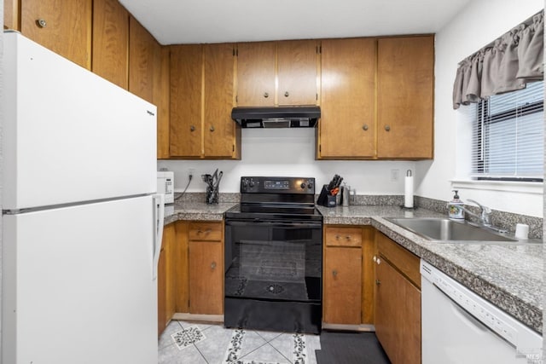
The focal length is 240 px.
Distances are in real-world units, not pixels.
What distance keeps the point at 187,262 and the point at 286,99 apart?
63.9 inches

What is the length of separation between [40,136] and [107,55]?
1.23 m

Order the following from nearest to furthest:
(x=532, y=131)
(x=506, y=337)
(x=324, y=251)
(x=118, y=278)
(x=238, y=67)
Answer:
(x=506, y=337) → (x=118, y=278) → (x=532, y=131) → (x=324, y=251) → (x=238, y=67)

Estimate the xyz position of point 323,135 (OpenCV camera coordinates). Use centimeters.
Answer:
(45, -41, 216)

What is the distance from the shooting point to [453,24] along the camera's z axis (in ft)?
6.06

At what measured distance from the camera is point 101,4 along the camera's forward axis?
5.02 ft

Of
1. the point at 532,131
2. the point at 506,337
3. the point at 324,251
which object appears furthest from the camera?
the point at 324,251

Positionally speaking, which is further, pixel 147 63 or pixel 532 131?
pixel 147 63

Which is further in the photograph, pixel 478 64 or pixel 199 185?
pixel 199 185

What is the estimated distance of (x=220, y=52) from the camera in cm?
222

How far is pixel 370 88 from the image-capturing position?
2.12 m

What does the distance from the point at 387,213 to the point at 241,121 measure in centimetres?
147

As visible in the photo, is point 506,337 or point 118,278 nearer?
point 506,337

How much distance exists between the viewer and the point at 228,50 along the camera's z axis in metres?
2.21

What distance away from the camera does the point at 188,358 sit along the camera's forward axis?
163cm

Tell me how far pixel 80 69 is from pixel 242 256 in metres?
1.51

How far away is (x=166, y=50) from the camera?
2.26 metres

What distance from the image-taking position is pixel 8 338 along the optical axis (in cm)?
60

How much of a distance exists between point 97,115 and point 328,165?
6.50 ft

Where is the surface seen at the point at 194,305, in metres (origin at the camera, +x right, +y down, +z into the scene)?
(-0.64, 1.01, 1.98)

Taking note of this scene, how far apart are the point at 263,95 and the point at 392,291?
1808 mm

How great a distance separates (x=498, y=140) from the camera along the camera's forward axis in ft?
5.02

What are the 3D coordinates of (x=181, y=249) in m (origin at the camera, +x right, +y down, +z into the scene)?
(-0.74, 0.55, 1.97)
